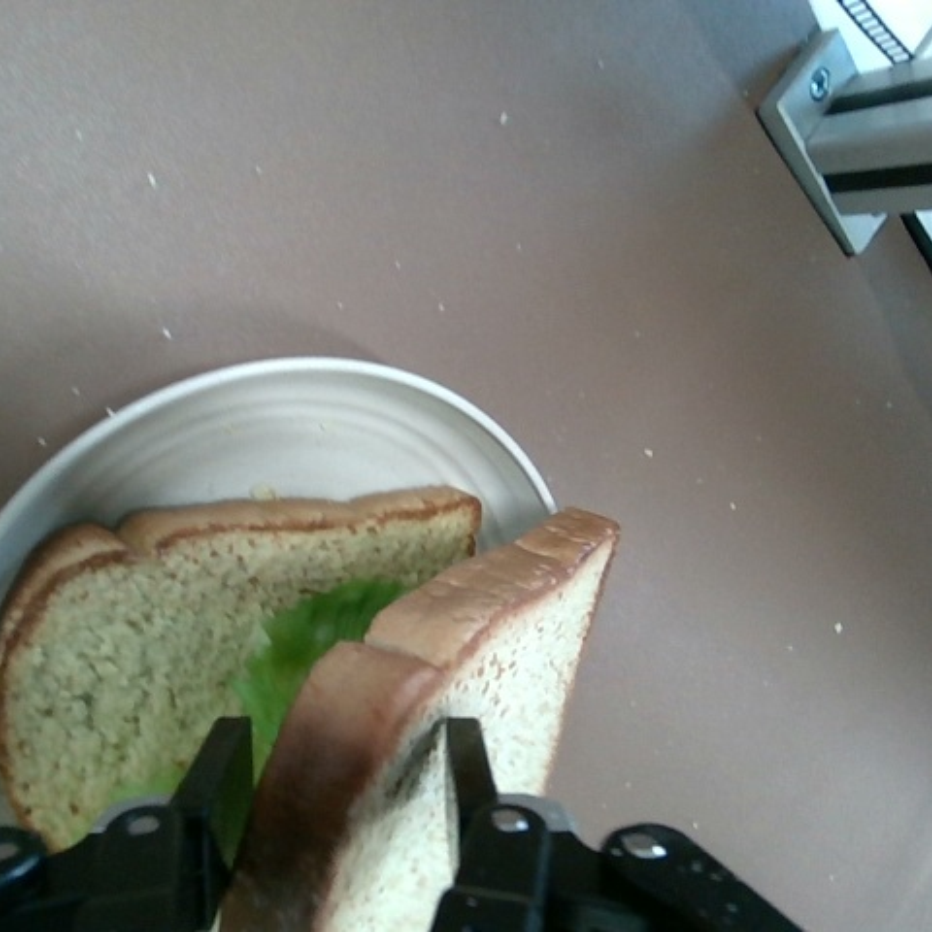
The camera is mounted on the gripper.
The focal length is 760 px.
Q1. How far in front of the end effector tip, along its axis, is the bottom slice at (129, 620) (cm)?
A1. 3.9

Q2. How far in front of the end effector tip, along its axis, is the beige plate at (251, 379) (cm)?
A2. 4.4

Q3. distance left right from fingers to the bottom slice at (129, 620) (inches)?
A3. 2.4 to the left

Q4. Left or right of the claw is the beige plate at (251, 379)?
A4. left

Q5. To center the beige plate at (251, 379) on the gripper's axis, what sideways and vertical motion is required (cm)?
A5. 2.8 to the left, then 8.4 up

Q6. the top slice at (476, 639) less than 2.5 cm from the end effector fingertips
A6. no

